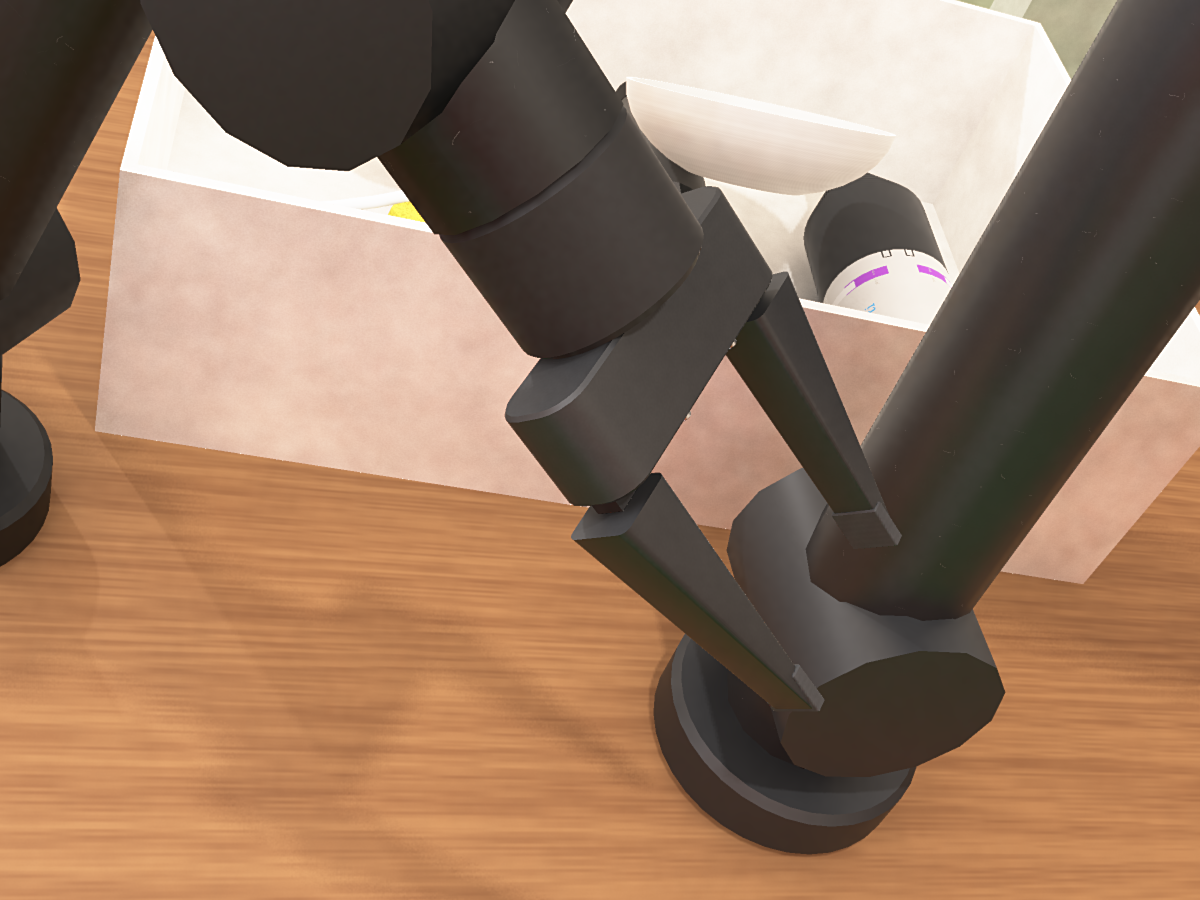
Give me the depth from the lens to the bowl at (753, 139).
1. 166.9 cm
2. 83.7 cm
2.

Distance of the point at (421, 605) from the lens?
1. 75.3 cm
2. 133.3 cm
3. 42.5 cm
1.

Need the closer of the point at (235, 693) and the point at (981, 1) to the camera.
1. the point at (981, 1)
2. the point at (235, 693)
2.

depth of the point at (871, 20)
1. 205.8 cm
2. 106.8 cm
2.

